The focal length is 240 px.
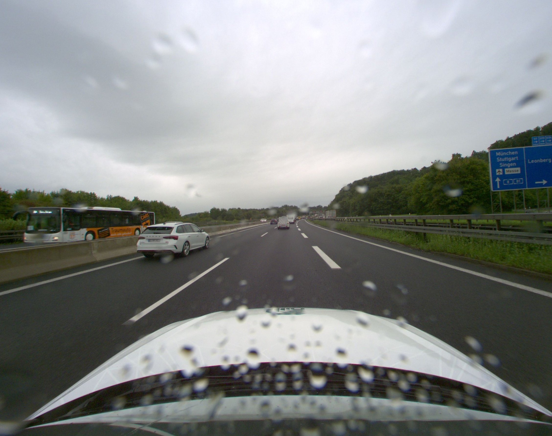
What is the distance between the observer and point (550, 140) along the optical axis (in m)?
22.3

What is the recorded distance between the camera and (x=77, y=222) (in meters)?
18.3

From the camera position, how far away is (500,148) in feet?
74.5

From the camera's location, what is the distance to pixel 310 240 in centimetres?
1604

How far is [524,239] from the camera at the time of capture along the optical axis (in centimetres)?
684

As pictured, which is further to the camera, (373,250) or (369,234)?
(369,234)

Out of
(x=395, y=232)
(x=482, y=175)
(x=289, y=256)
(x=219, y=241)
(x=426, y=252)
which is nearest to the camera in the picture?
(x=289, y=256)

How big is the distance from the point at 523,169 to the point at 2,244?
153 feet

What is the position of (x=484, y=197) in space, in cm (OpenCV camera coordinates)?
(3495, -338, 3871)

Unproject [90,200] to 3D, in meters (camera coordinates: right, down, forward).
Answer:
(-50.48, -4.67, 66.13)

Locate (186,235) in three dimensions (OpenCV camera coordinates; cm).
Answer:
(-387, 75, 1035)

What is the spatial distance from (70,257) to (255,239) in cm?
1102

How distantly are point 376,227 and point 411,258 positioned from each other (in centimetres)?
998

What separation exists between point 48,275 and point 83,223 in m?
15.0

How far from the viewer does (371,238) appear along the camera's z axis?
1784 cm

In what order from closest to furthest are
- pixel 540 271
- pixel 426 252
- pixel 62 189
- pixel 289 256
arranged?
pixel 540 271 → pixel 289 256 → pixel 426 252 → pixel 62 189

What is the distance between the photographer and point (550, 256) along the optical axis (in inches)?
226

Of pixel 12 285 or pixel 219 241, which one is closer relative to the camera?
pixel 12 285

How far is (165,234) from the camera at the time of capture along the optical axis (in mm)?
8919

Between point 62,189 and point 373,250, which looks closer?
point 373,250

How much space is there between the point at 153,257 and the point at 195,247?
3196 mm

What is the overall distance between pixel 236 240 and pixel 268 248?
5948 millimetres

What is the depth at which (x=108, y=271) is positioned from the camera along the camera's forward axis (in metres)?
7.51
